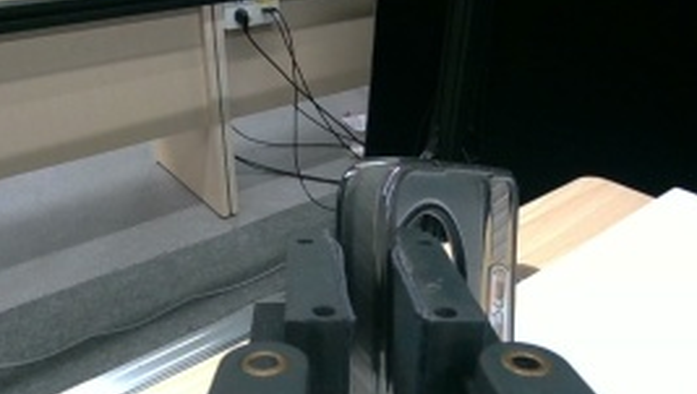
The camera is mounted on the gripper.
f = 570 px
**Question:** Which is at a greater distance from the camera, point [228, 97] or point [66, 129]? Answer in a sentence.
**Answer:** Point [228, 97] is further.

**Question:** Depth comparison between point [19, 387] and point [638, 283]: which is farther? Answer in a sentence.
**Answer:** Point [19, 387] sits farther back.

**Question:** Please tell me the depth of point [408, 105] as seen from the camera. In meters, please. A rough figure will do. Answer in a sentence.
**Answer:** That's 1.6 m.

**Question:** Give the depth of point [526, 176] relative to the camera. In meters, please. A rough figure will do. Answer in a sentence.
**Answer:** The depth is 1.4 m.

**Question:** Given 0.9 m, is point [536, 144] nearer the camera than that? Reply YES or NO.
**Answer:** NO

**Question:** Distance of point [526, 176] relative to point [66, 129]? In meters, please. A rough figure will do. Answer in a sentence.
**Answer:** That's roughly 1.2 m.

